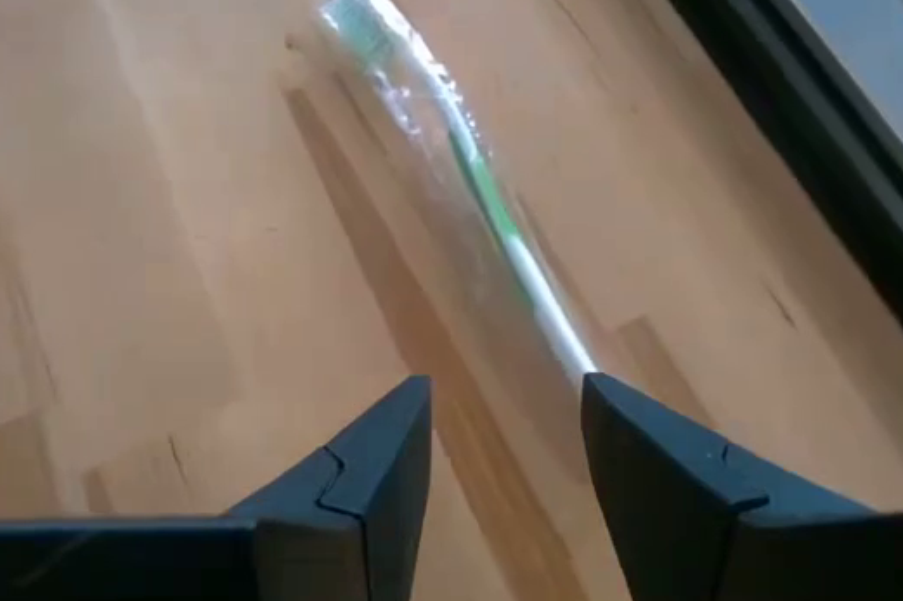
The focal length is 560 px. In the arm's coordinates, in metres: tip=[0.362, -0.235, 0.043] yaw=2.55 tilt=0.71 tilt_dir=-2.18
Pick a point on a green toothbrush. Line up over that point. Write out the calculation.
Green toothbrush: at (460, 146)
Spot straight below the gripper: (499, 422)
Gap right in the image ≈ -0.010 m
Gap up in the image ≈ 0.081 m
Image right, in the arm's axes = (cos(yaw), sin(yaw)) = (cos(2.55), sin(2.55)) = (-0.830, 0.558)
Image up, in the arm's axes = (-sin(yaw), cos(yaw)) = (-0.558, -0.830)
Move = gap right · image right + gap up · image up = -0.010 · (-0.830, 0.558) + 0.081 · (-0.558, -0.830) = (-0.037, -0.073) m
Goal = tip + move = (0.362, -0.235) + (-0.037, -0.073) = (0.325, -0.308) m
Length of the move = √((-0.037)² + (-0.073)²) = 0.082 m
Lined up before the move (within 0.02 m)? 0.082 ≥ 0.02, so no
